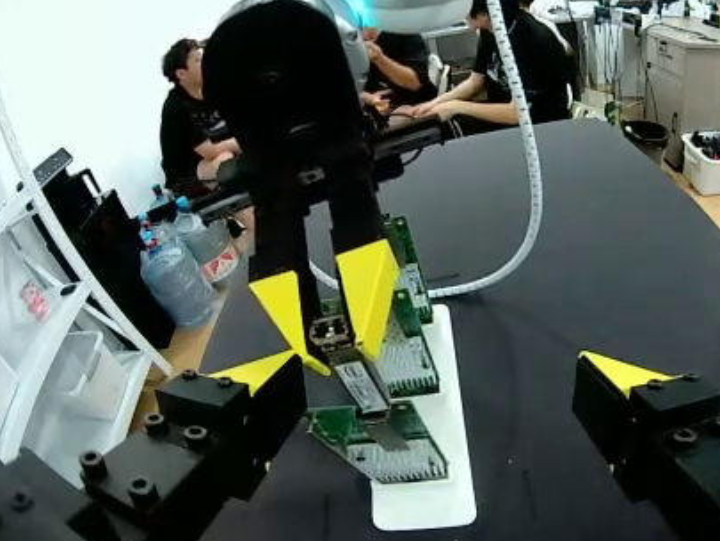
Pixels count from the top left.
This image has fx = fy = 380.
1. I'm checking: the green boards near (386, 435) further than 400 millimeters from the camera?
no
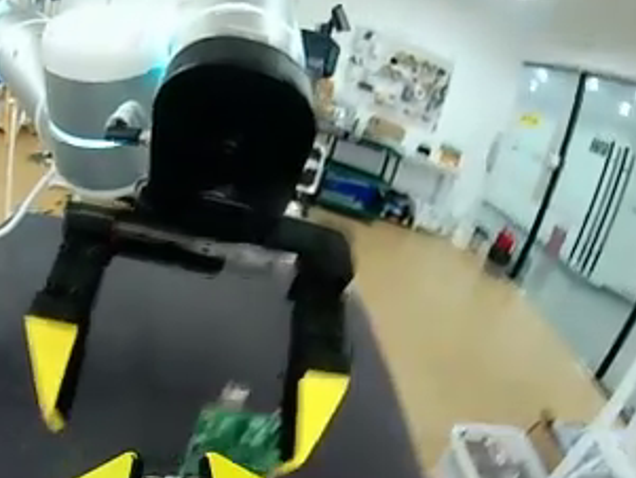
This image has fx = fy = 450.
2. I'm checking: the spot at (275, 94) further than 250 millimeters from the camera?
no
